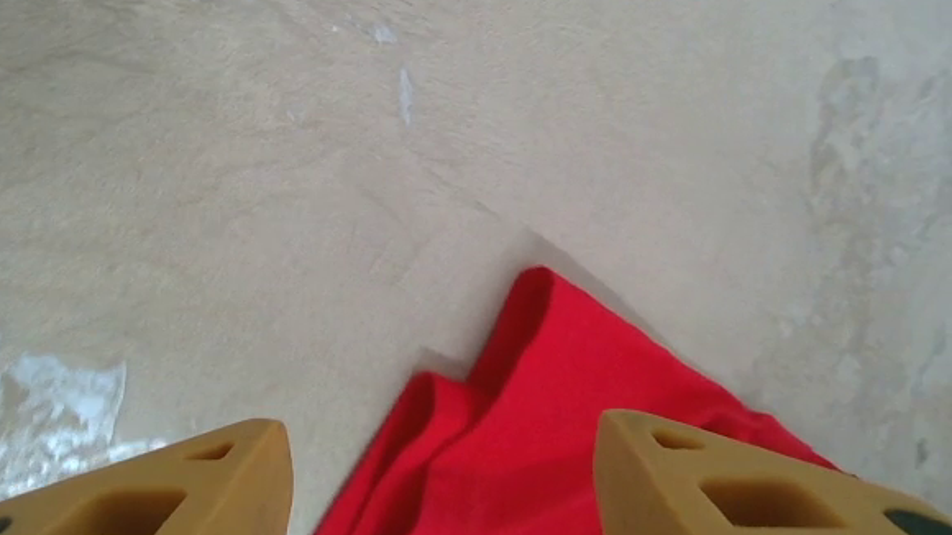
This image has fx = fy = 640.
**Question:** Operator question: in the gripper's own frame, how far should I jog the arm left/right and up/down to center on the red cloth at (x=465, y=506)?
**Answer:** 0.3 in to the right; 3.7 in down

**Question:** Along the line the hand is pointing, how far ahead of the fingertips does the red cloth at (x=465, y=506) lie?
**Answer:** 2.5 in

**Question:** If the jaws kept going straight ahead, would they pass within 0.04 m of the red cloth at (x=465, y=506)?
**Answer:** no

